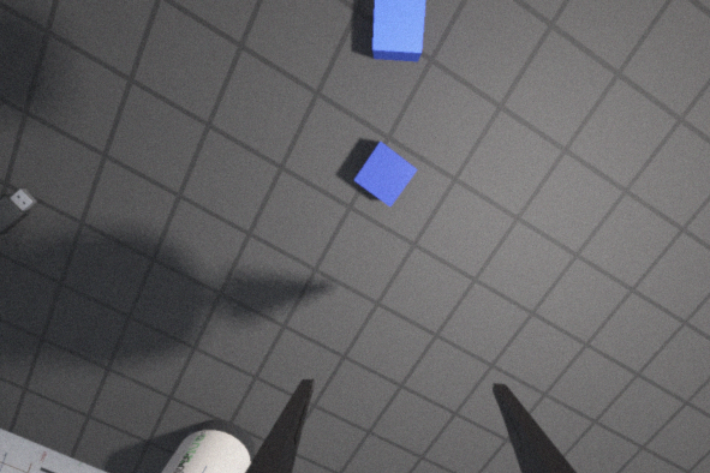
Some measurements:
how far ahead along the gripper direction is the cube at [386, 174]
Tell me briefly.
Approximately 0.140 m.
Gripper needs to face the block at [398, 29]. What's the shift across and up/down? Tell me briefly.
Slide 0.000 m to the left and 0.165 m up.
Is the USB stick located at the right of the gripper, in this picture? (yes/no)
no
